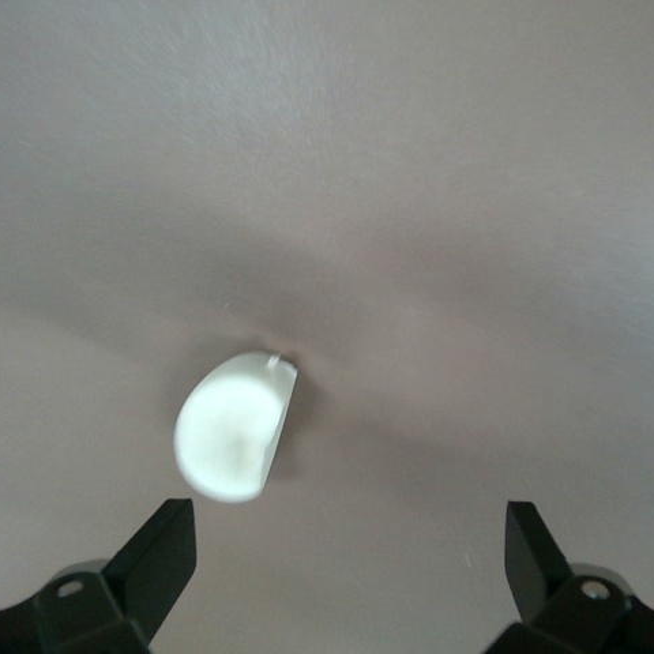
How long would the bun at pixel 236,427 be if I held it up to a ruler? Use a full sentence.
Measured along its longest side, the bun at pixel 236,427 is about 0.066 m.

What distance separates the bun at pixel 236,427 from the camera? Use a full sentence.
The camera sees the bun at pixel 236,427 at a depth of 0.224 m.

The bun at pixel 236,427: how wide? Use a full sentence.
From the image, the width of the bun at pixel 236,427 is estimated at 0.044 m.

